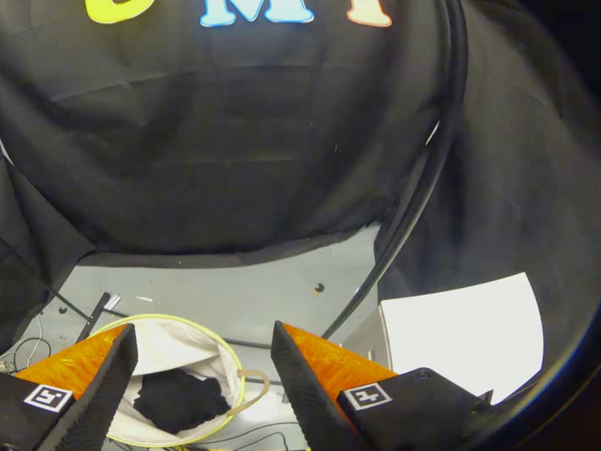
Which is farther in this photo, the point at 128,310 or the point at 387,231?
the point at 387,231

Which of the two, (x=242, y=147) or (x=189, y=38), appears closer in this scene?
(x=189, y=38)

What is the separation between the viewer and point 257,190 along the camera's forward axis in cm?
100.5

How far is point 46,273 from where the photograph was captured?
2.888 feet

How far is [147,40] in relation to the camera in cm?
51.2

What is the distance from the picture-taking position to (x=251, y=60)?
0.649 meters

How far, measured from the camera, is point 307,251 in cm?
142.4

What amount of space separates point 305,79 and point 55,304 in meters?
1.604

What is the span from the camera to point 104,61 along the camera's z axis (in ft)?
1.644

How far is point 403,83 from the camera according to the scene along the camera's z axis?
771 millimetres

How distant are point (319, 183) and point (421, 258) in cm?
59.5

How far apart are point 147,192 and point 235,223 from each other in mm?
397

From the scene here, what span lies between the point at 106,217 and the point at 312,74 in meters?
0.999

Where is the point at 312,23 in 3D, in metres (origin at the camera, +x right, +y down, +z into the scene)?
(0.106, -0.657, 0.600)

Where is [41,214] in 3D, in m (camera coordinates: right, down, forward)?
(-1.057, -0.041, 0.749)

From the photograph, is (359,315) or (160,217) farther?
(359,315)

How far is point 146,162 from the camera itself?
78.2 cm
